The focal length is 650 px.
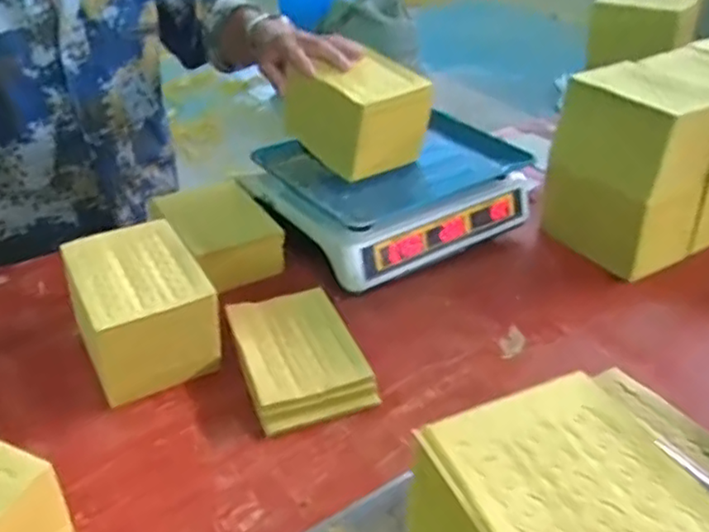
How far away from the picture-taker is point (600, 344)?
0.724 meters

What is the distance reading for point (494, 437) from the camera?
0.354 metres

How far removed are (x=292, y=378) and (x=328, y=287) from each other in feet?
0.540

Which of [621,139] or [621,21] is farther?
[621,21]

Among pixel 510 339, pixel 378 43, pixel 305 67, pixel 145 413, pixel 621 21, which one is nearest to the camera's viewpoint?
pixel 145 413

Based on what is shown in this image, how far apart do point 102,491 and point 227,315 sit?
0.735 feet

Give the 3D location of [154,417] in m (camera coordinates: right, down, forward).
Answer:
(-0.193, 0.146, 0.631)

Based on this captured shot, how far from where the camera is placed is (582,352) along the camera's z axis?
2.409ft

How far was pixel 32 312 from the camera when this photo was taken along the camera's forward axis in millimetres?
752

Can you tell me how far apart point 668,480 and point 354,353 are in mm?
379

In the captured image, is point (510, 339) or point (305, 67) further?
point (305, 67)

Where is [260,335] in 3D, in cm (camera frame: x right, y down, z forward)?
(-10.0, 7.5, 69.8)

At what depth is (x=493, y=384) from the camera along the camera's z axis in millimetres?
694

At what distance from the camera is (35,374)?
666 mm

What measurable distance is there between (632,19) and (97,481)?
0.988m

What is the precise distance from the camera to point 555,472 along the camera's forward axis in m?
0.338

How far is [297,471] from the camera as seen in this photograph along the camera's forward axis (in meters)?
0.589

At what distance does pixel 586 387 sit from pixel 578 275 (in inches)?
18.36

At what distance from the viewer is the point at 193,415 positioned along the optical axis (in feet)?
2.082

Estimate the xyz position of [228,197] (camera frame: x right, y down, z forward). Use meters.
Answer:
(-0.168, -0.092, 0.874)

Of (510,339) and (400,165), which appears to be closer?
(510,339)

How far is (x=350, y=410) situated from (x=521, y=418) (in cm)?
29.5

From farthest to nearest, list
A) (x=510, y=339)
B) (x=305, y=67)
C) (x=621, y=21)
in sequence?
(x=621, y=21)
(x=305, y=67)
(x=510, y=339)
